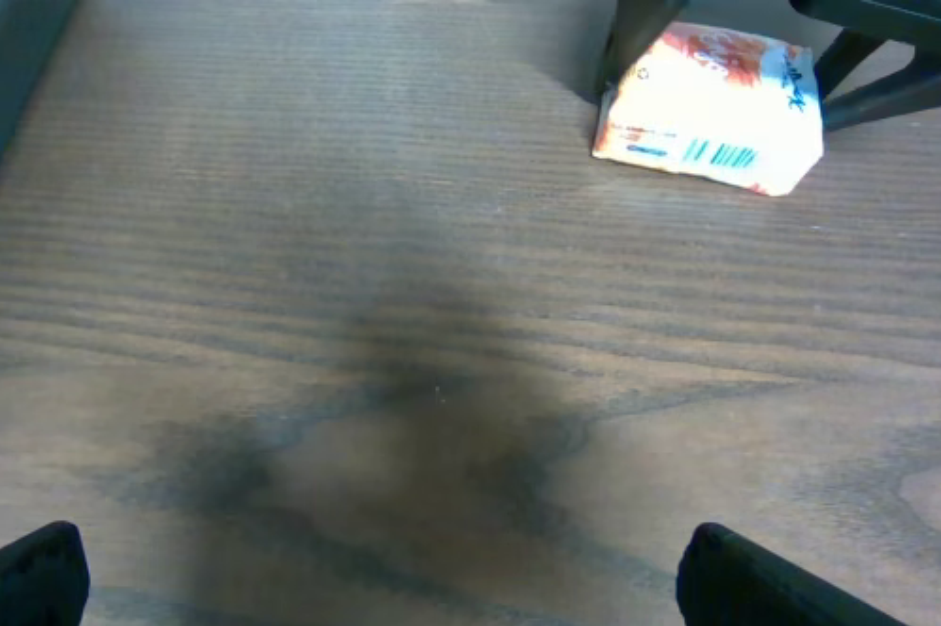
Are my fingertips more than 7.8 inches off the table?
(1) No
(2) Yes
(1) No
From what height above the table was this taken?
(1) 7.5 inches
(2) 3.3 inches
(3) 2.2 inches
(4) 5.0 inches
(1) 7.5 inches
